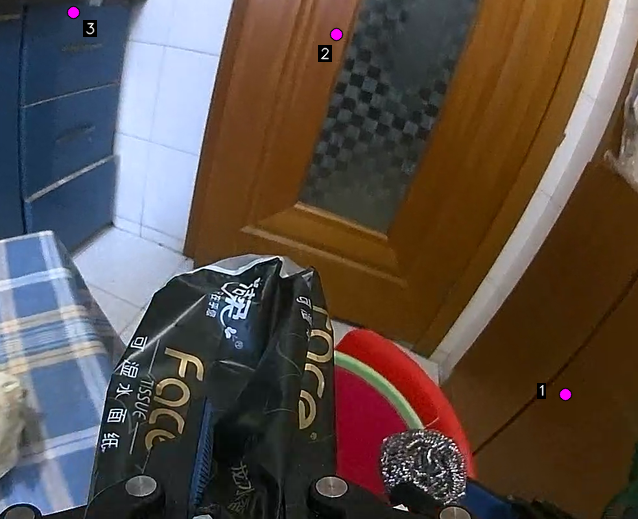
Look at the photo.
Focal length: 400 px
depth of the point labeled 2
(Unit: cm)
roughly 80.1 centimeters
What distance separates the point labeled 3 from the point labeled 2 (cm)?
roughly 59.3 centimeters
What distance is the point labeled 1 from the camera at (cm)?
roughly 57.9 centimeters
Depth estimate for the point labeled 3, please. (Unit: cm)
roughly 65.5 centimeters
